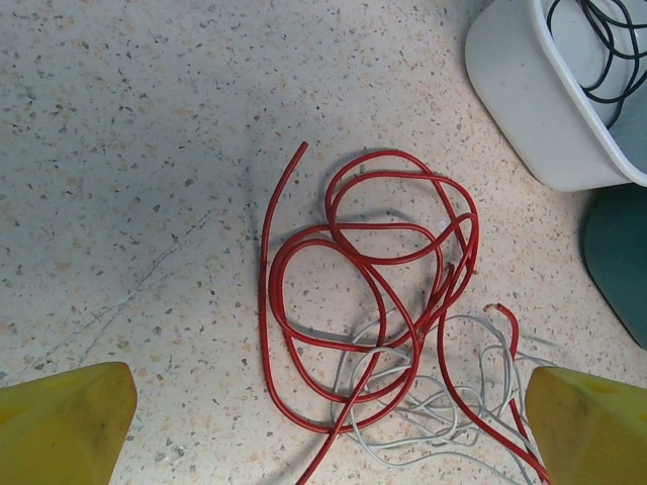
Q1. Does the camera see point x=558, y=423 at a greater distance than point x=492, y=443?
A1. no

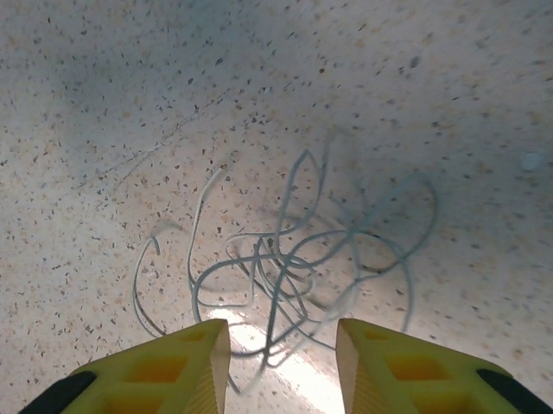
Q2. Does the camera see point x=185, y=16 at a greater distance than point x=393, y=137?
A2. yes

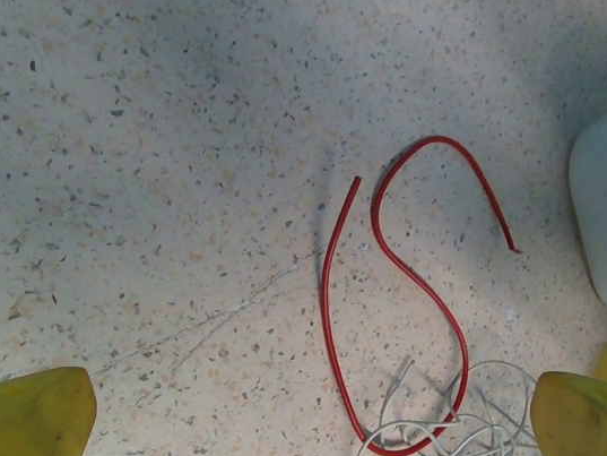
Q3. Does the camera see point x=34, y=319 at a greater distance than point x=278, y=18?
A3. no

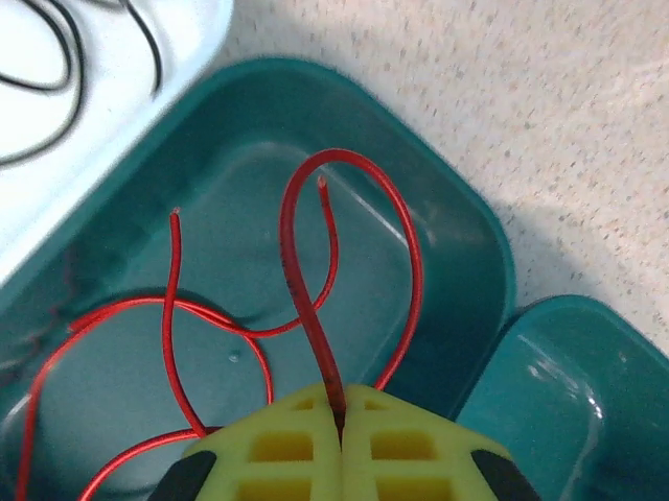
Q4. Does the camera see point x=553, y=77 at a greater distance than point x=85, y=470?
A4. yes

